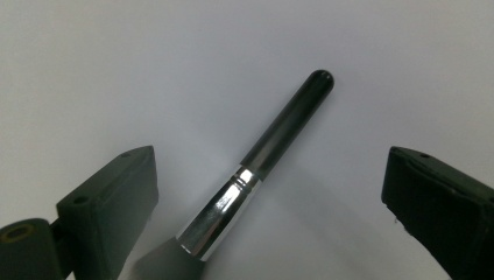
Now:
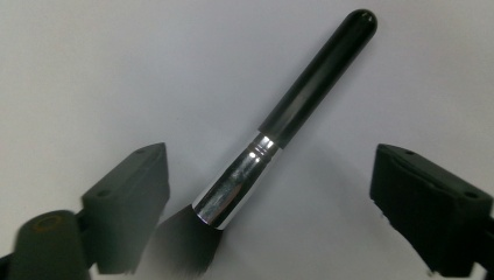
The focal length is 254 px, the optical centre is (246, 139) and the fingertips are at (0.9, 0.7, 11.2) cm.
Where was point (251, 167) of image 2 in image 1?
[234, 197]
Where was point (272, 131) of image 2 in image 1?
[252, 165]
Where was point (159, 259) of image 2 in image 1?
out of view
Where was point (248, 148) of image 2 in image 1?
[231, 180]
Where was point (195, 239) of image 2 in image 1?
[178, 270]
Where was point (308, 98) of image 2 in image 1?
[282, 137]
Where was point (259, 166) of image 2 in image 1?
[240, 197]
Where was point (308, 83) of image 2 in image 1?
[281, 125]
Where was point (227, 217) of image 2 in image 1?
[209, 249]
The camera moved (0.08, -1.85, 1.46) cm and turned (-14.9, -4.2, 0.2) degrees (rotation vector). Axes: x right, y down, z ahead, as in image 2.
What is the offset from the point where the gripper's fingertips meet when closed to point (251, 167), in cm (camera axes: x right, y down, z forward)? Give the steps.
Same point in image 1: (234, 197)
Lens distortion: small
Without the rotation = (234, 197) rotated by (14.9, 4.2, -0.2) degrees = (253, 130)
Shift in y = 130 − 167 = -37 px
Pixels from centre = 130 − 139 = -9 px
Depth = (focal length × move down − pixels from centre × move ahead) / shift = (254 × (-1.85) − (-9) × 1.46) / (-37) = (-469.9 − (-13.14)) / (-37) = -456.76 / (-37) = 12.3 cm
Right of the camera = (x − centre x) × depth / focal length = (251 − 246) × 12.3 / 254 = 0.2 cm
Down from the camera = (y − centre y) × depth / focal length = (167 − 139) × 12.3 / 254 = 1.4 cm
Offset = (right, down, depth) − fingertips = (0.2, 1.4, 12.3) − (0.9, 0.7, 11.2) = (-0.7, 0.7, 1.1) cm
Between the fingers? maybe
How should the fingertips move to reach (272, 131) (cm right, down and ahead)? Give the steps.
Same point in image 1: (252, 165)
Lens distortion: small
Without the rotation = (252, 165) rotated by (14.9, 4.2, -0.2) degrees = (271, 98)
Shift in y = 98 − 131 = -33 px
Pixels from centre = 98 − 139 = -41 px
Depth = (focal length × move down − pixels from centre × move ahead) / shift = (254 × (-1.85) − (-41) × 1.46) / (-33) = (-469.9 − (-59.86)) / (-33) = -410.04 / (-33) = 12.4 cm
Right of the camera = (x − centre x) × depth / focal length = (272 − 246) × 12.4 / 254 = 1.3 cm
Down from the camera = (y − centre y) × depth / focal length = (131 − 139) × 12.4 / 254 = -0.4 cm
Offset = (right, down, depth) − fingertips = (1.3, -0.4, 12.4) − (0.9, 0.7, 11.2) = (0.4, -1.1, 1.2) cm
Between the fingers? maybe
